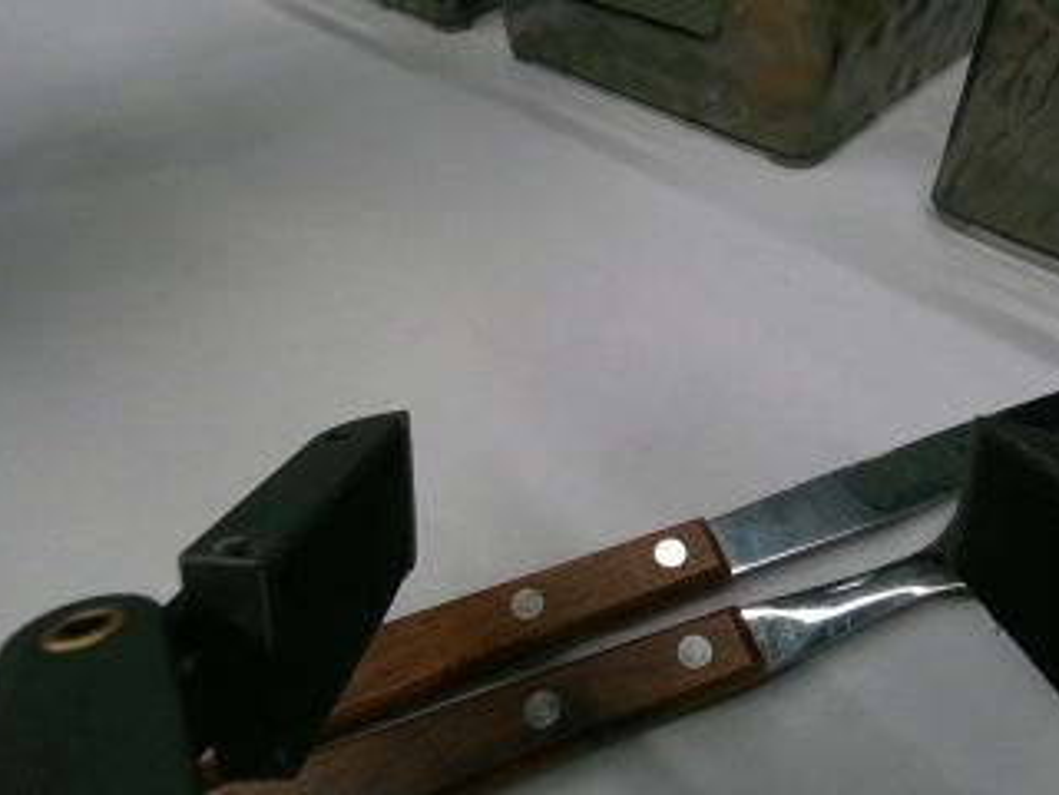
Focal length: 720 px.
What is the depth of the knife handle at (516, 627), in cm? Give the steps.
Physical span: about 1.3 cm
Edge pixels: (501, 588), (528, 655)
Span in the image = sqrt((528 - 501)^2 + (655 - 588)^2) = 72 px
Distance = focal length * physical span / span in the image = 720 * 1.3 / 72 = 13.0 cm
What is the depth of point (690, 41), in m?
0.223
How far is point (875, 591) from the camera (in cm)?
13.0
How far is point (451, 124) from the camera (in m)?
0.264
